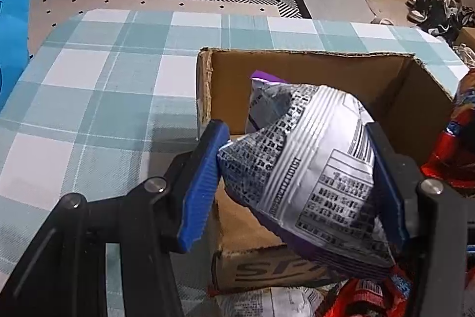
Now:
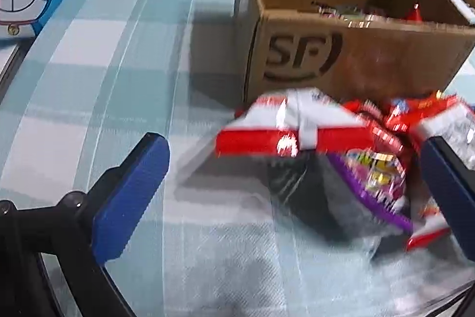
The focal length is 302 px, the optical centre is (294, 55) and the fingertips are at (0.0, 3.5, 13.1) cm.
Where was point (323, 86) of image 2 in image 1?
[312, 280]
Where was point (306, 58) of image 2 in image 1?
[289, 269]
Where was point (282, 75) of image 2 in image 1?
[258, 278]
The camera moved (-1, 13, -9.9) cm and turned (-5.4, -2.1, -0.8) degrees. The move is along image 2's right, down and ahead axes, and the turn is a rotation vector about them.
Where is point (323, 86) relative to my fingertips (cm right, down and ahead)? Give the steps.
Match in image 1: (312, 280)
Lens distortion: too large to triangulate
Depth by eye ≈ 30.9 cm
Right of the camera = (x − centre x) × depth / focal length = (323 − 294) × 30.9 / 302 = 3.0 cm
Down from the camera = (y − centre y) × depth / focal length = (86 − 55) × 30.9 / 302 = 3.2 cm
From the fingertips = (right, down, depth) − fingertips = (3.0, 3.2, 30.9) − (0.0, 3.5, 13.1) = (3.0, -0.3, 17.8) cm
If I closed now, would that point be between the fingertips? no
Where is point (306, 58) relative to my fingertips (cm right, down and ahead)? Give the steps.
Match in image 1: (289, 269)
Lens distortion: too large to triangulate
Depth by eye ≈ 28.4 cm
Right of the camera = (x − centre x) × depth / focal length = (306 − 294) × 28.4 / 302 = 1.1 cm
Down from the camera = (y − centre y) × depth / focal length = (58 − 55) × 28.4 / 302 = 0.3 cm
From the fingertips = (right, down, depth) − fingertips = (1.1, 0.3, 28.4) − (0.0, 3.5, 13.1) = (1.1, -3.2, 15.3) cm
If I closed now, would that point be between the fingertips? no
